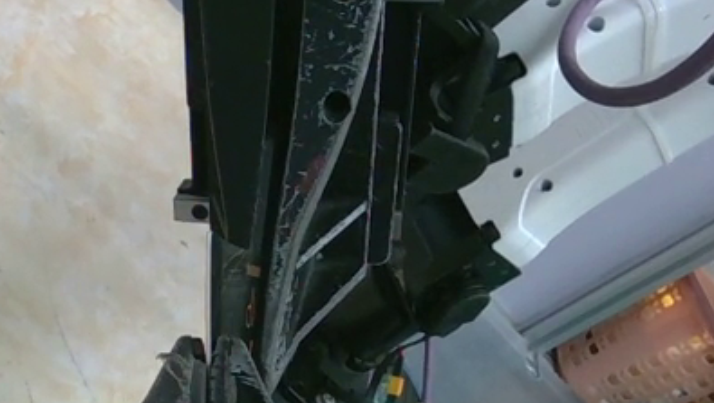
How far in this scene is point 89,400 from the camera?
373 mm

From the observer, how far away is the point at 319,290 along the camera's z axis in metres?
0.248

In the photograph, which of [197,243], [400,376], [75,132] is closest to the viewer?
[75,132]

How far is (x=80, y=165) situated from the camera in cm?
48.1

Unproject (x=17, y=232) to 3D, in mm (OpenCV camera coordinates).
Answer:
(-185, 16, 402)

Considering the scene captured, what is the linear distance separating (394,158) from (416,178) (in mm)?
115

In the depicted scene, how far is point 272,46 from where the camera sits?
0.735 feet

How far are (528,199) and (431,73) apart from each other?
6.82 inches

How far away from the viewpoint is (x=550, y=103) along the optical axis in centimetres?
39.6

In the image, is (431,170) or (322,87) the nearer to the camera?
(322,87)

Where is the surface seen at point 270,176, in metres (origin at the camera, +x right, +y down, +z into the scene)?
(-0.025, -0.007, 0.217)

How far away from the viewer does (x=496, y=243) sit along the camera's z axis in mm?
498

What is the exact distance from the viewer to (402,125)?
25.8 cm

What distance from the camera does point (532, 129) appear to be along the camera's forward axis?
400mm

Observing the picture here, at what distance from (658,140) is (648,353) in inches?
18.78

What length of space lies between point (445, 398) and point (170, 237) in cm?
29.4

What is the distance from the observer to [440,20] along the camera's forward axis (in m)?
0.325

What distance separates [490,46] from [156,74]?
0.364 metres

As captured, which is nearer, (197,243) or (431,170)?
(431,170)

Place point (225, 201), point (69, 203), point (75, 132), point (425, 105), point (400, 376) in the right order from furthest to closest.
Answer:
point (400, 376), point (75, 132), point (69, 203), point (425, 105), point (225, 201)

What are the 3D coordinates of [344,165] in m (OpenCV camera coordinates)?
(-0.005, -0.011, 0.247)

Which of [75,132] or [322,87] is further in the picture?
[75,132]

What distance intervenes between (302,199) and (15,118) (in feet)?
1.045
